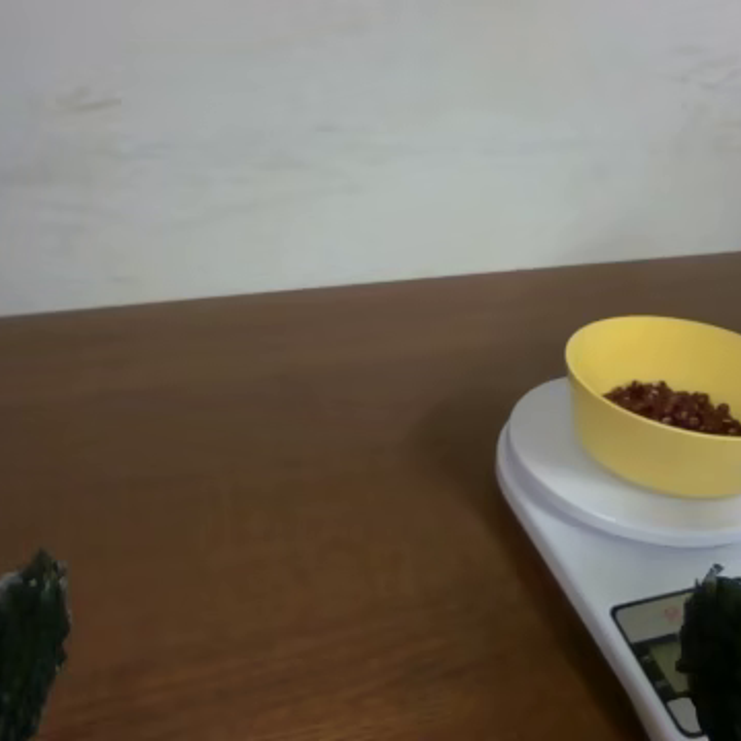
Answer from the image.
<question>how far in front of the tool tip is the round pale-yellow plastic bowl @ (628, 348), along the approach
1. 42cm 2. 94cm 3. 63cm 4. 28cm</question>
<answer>4. 28cm</answer>
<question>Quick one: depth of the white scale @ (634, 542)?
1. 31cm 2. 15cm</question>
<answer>1. 31cm</answer>
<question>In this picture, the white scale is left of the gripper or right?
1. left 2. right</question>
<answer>2. right</answer>
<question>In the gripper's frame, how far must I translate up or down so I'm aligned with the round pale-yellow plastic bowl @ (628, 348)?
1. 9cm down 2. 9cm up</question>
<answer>1. 9cm down</answer>
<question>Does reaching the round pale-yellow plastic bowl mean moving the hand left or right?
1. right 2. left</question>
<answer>1. right</answer>
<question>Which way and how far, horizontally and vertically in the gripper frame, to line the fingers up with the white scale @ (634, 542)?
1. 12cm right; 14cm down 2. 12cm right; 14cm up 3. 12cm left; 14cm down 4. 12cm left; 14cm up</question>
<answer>1. 12cm right; 14cm down</answer>
